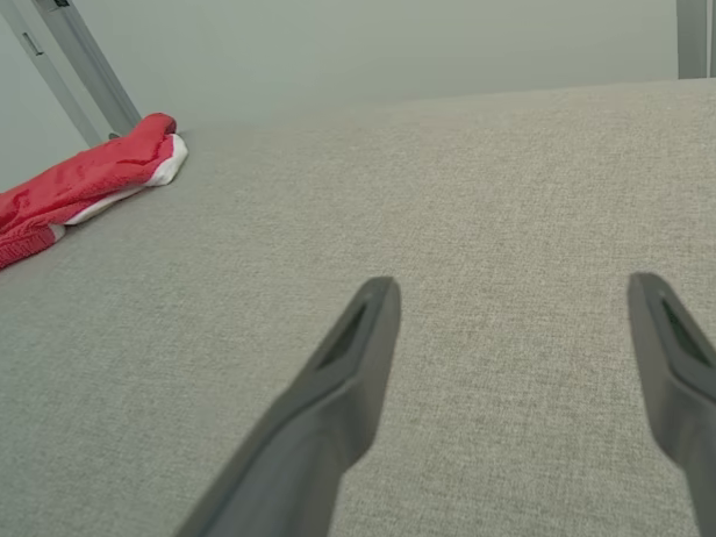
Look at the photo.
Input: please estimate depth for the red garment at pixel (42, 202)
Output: From the lens, the red garment at pixel (42, 202) is about 51.9 cm away.
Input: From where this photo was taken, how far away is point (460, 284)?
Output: In camera coordinates, point (460, 284) has a depth of 29.1 cm.
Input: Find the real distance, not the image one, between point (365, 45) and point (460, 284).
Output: The estimated distance from point (460, 284) to point (365, 45) is 66.6 cm.
